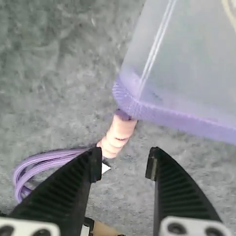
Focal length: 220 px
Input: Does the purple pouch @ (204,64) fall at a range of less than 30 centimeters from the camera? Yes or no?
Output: yes
